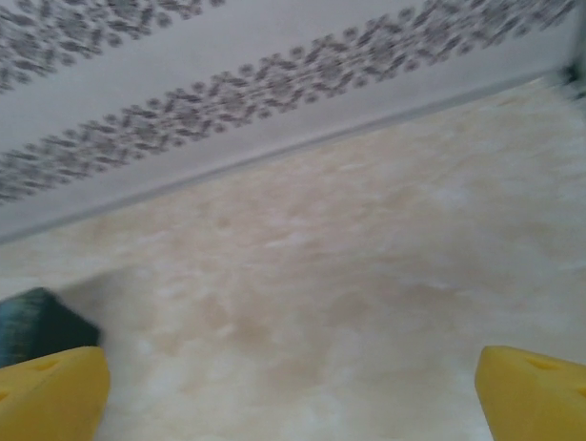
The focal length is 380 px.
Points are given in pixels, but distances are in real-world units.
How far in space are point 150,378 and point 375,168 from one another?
292 mm

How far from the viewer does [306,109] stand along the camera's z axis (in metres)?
0.460

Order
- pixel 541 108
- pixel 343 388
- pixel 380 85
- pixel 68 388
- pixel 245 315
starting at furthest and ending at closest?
pixel 380 85
pixel 541 108
pixel 245 315
pixel 343 388
pixel 68 388

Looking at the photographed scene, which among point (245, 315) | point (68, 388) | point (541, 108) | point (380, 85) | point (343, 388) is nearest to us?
point (68, 388)

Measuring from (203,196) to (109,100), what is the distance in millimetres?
156

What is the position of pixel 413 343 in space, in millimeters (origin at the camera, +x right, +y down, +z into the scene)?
(85, 86, 264)

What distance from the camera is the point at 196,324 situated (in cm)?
33.3

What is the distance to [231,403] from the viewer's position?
27.5 centimetres

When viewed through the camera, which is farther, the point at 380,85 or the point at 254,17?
the point at 380,85

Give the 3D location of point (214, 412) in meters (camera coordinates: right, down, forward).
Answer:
(-0.058, 0.142, 0.274)

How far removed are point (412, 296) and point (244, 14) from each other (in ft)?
1.046

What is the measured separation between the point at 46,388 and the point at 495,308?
0.887 feet

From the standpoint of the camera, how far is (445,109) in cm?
42.7

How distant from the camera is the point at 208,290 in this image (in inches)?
14.00

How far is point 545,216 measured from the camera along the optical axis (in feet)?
0.973

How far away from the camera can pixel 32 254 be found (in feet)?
1.616

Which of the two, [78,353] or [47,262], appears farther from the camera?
[47,262]

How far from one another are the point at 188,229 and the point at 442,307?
0.279m

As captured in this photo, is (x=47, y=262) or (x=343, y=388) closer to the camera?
(x=343, y=388)

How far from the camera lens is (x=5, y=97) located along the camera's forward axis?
0.429 m

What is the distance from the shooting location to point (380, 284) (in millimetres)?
302

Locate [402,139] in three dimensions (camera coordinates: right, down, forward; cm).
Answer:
(12.0, -8.9, 41.3)

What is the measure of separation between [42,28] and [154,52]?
0.111 m
